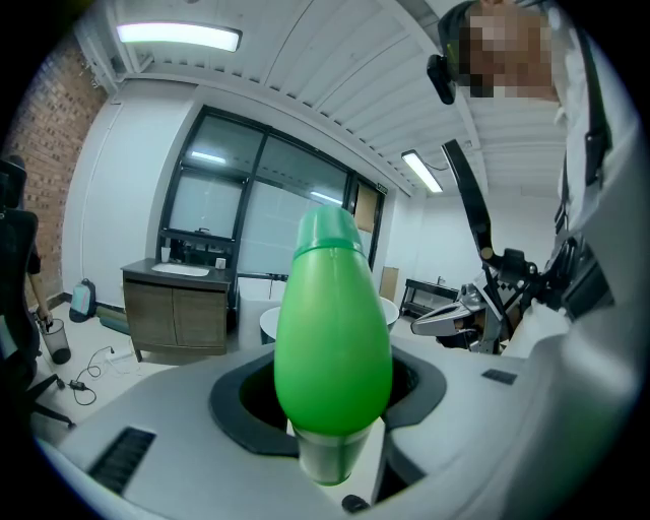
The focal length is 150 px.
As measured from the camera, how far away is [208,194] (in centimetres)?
144.4

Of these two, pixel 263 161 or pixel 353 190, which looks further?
pixel 353 190

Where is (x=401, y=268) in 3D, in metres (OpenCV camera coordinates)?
(1.633, 0.235, 3.155)

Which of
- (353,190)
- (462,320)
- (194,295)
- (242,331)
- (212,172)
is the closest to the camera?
(462,320)

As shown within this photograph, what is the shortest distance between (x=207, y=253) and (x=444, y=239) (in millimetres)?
3909

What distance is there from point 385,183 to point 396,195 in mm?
351

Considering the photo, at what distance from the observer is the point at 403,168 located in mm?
2444

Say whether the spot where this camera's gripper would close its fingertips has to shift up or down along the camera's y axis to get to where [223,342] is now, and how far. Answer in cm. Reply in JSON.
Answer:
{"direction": "down", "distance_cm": 58.4}

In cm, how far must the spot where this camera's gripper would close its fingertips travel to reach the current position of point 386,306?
156.4

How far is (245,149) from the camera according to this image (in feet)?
5.248

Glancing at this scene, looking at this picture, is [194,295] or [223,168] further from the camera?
[223,168]

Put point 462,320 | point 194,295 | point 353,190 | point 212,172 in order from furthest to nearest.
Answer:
1. point 353,190
2. point 212,172
3. point 194,295
4. point 462,320

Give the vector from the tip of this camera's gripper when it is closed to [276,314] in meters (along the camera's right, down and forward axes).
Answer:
(-0.421, 0.412, 1.078)

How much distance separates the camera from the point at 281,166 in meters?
1.902

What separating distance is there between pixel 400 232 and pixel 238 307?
3126 millimetres

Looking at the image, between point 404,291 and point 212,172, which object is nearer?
point 212,172

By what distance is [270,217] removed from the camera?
6.316 feet

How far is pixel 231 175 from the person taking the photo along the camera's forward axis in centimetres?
149.7

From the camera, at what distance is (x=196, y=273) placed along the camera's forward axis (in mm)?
900

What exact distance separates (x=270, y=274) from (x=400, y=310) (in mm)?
2521

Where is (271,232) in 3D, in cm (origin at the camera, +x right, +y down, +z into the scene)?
(-73.4, -34.5, 196.0)

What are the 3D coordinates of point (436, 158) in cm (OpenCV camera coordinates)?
(174.8, -158.8, 189.6)

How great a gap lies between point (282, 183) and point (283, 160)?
339 mm

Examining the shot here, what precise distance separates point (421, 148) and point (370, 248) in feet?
6.545

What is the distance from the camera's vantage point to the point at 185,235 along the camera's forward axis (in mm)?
1330

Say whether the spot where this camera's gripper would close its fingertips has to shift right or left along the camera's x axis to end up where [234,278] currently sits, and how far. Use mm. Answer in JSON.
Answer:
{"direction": "left", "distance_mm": 1167}

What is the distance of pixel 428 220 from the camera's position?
2.900m
